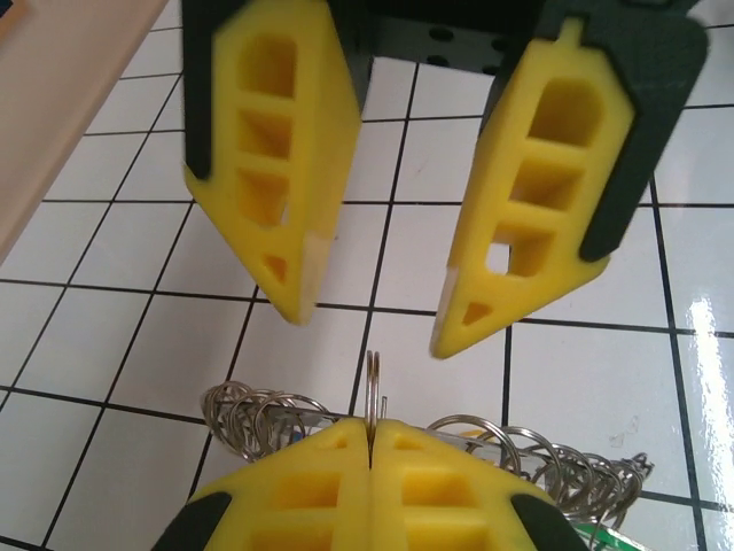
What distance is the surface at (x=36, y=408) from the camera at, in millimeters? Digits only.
367
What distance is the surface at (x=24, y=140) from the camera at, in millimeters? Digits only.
514
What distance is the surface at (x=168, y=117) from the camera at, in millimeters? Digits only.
520
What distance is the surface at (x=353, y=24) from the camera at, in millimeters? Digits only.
97
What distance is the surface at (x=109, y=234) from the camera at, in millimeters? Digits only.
447
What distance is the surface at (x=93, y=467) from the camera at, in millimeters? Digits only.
330
